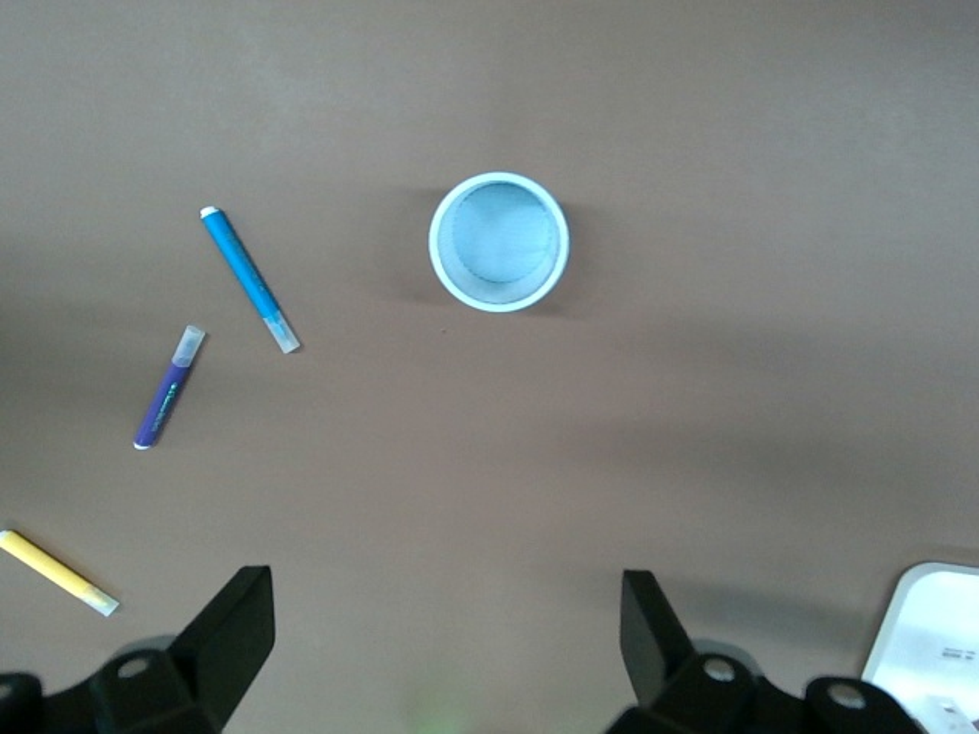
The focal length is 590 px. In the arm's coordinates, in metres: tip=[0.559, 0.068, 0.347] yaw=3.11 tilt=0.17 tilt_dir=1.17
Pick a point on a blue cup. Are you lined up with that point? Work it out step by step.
Blue cup: at (500, 243)
Spot straight below the gripper: (501, 327)
Gap right in the image: about 0.000 m
Gap up in the image: about 0.070 m
Image right, in the arm's axes = (cos(yaw), sin(yaw)) = (cos(3.11), sin(3.11)) = (-1.000, 0.032)
Image up, in the arm's axes = (-sin(yaw), cos(yaw)) = (-0.032, -1.000)
Move = gap right * image right + gap up * image up = 0.000 * (-1.000, 0.032) + 0.070 * (-0.032, -1.000) = (-0.002, -0.070) m
Target = tip + move = (0.559, 0.068) + (-0.002, -0.070) = (0.557, -0.002) m
Distance to move = sqrt((-0.002)^2 + (-0.070)^2) = 0.070 m
Lined up (within 0.02 m)? 0.070 >= 0.02, so no
